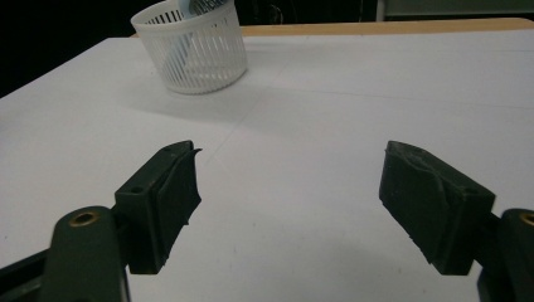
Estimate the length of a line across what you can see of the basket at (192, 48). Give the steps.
True size ≈ 11.5 cm
Edges: (150, 56), (240, 33)
Size in pixels = √((240 - 150)² + (56 - 33)²) = 93 px
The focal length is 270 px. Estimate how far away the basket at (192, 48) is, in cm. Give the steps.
Distance from the camera = focal length × true size / size in pixels = 270 × 11.5 / 93 = 33.4 cm
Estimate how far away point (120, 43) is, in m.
0.599
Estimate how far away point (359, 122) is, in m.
0.258
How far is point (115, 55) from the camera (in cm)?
54.5
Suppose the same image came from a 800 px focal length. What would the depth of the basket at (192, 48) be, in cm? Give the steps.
Distance from the camera = focal length × true size / size in pixels = 800 × 11.5 / 93 = 98.9 cm
